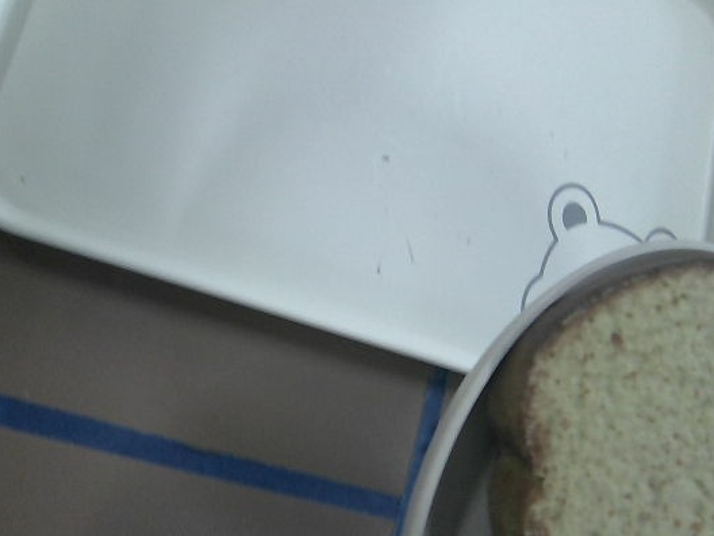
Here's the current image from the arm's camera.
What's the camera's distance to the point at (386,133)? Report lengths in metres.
0.285m
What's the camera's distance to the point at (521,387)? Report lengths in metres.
0.149m
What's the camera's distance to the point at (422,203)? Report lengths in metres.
0.288m
